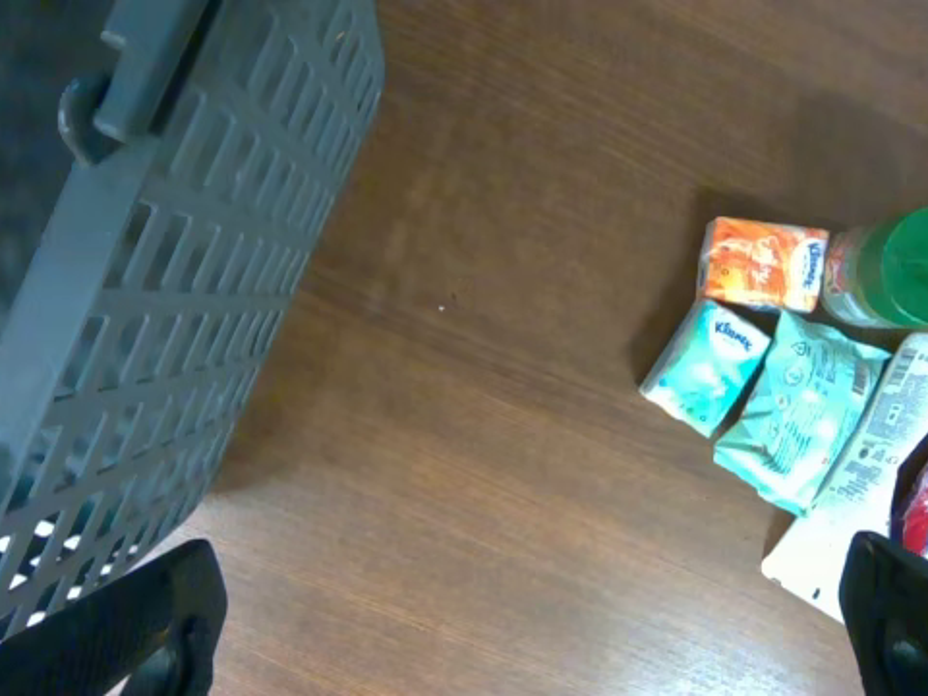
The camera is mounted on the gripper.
how much further forward from the fingertips to the small green packet at (787,437)
a) 5 inches
b) 10 inches
b)
Does the end effector need a leftward or rightward shift to align with the small green packet at (787,437)?
a) right
b) left
a)
left/right distance from the fingertips to the orange packet at (760,261)
a) 6 inches to the right
b) 6 inches to the left
a)
